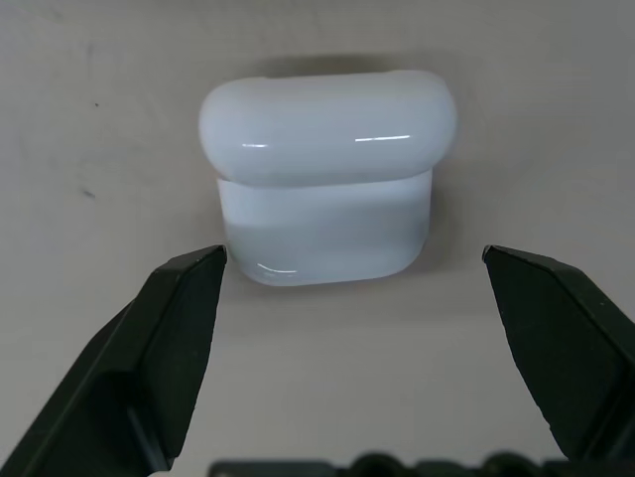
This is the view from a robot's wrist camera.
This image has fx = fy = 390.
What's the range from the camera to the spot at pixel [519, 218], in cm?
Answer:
10.8
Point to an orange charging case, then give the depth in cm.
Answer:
not in frame
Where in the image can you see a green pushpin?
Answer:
not in the image
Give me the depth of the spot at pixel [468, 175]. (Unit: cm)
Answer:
10.4
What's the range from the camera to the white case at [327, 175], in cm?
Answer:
8.1
